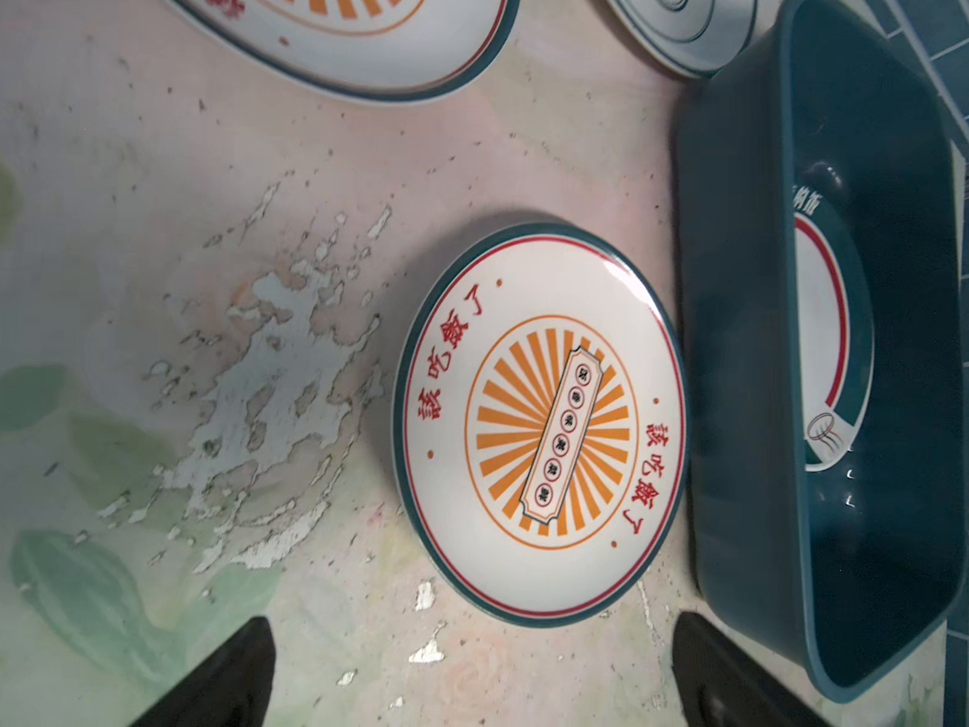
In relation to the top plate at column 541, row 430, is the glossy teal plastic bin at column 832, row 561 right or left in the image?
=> right
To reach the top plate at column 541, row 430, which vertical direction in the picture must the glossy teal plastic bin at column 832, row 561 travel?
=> up
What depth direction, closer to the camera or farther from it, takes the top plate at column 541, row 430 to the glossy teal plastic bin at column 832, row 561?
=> farther
